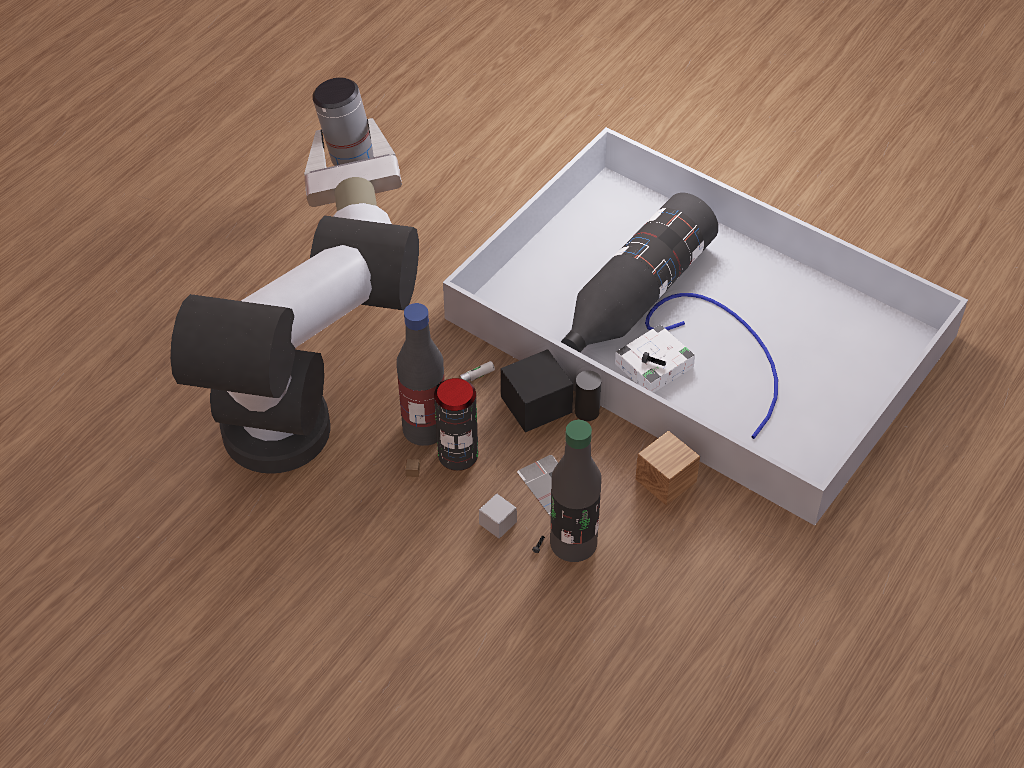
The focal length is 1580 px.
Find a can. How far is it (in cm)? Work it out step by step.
Position in the image: (343, 120)
Edge pixels: (331, 79), (354, 161)
Span in pixels = sqrt((354 - 331)**2 + (161 - 79)**2) = 85 px
True span ~ 11.9 cm
Depth = focal length * true span / span in pixels = 1580 * 11.9 / 85 = 221.2 cm
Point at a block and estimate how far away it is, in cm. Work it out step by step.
Position in the image: (667, 467)
Edge pixels: (645, 448), (690, 486)
Span in pixels = sqrt((690 - 645)**2 + (486 - 448)**2) = 59 px
True span ~ 7.8 cm
Depth = focal length * true span / span in pixels = 1580 * 7.8 / 59 = 208.9 cm
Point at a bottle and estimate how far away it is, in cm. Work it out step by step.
Position in the image: (575, 497)
Edge pixels: (551, 489), (600, 492)
Span in pixels = sqrt((600 - 551)**2 + (492 - 489)**2) = 49 px
True span ~ 6.0 cm
Depth = focal length * true span / span in pixels = 1580 * 6.0 / 49 = 193.5 cm
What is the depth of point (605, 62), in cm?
261.0
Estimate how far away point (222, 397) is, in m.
2.002
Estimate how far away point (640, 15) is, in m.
2.689
